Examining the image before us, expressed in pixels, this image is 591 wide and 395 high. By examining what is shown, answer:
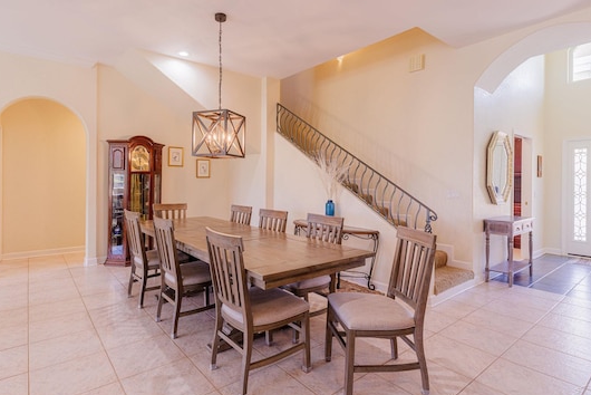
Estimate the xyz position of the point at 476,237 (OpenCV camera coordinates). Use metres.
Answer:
(2.43, 0.52, 4.54)

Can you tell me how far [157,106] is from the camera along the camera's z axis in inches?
214

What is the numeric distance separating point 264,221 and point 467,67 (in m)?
3.37

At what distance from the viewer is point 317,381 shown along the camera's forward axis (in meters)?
2.31

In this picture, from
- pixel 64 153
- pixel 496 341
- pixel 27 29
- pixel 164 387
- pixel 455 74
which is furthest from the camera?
pixel 64 153

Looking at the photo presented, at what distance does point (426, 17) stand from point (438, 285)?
301cm

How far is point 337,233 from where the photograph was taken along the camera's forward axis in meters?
3.21

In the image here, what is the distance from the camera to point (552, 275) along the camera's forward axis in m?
5.09

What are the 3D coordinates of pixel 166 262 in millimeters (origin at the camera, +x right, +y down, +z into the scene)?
(-1201, 600, 2959)

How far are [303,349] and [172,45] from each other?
3.97 m

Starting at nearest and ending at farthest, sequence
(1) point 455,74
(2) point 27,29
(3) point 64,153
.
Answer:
(2) point 27,29 → (1) point 455,74 → (3) point 64,153

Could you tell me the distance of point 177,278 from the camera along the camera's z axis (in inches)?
111

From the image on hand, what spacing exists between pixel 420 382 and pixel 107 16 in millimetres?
4510

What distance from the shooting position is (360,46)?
4.28 metres

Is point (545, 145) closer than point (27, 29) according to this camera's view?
No

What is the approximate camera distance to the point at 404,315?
222cm

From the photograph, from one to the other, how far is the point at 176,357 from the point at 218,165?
13.9 ft

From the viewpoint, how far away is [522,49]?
13.2ft

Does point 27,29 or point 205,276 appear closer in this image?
point 205,276

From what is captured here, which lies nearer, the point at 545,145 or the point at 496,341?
the point at 496,341

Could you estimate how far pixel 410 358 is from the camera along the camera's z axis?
2.66m

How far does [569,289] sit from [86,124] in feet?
23.4

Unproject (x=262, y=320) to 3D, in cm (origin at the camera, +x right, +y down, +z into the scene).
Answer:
(-22, 81, 215)
